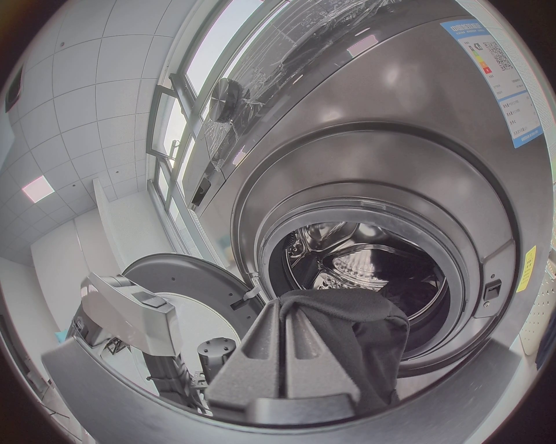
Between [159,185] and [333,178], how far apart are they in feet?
12.878

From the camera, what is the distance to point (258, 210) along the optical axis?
223 mm

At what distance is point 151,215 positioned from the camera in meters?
2.699

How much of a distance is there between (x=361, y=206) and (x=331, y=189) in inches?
1.35

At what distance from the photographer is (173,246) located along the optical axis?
2.906 m

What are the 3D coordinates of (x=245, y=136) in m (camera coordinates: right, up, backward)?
(-0.040, 0.102, -0.163)

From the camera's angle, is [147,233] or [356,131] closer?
[356,131]

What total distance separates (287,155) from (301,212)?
0.066m

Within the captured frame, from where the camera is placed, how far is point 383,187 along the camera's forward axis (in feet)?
0.365

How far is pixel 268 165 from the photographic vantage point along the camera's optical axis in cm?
17.2

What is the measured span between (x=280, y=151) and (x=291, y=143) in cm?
1.8

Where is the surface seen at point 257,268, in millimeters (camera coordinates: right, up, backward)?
(-43, -95, -296)

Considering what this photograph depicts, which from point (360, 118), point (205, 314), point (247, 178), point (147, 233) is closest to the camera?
point (360, 118)

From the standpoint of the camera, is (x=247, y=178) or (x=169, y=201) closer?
(x=247, y=178)

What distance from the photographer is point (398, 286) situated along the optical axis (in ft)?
1.032

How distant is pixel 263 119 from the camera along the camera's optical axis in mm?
140

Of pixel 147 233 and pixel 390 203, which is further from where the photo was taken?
pixel 147 233

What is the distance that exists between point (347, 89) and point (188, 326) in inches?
18.43

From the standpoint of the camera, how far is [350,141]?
0.112 m

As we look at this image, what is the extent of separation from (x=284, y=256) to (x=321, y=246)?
0.263m

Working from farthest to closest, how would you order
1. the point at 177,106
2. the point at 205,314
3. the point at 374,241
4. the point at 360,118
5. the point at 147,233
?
the point at 147,233 → the point at 177,106 → the point at 374,241 → the point at 205,314 → the point at 360,118

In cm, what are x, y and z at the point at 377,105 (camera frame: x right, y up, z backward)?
(7.2, 8.5, -8.0)

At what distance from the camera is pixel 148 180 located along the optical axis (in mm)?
2725
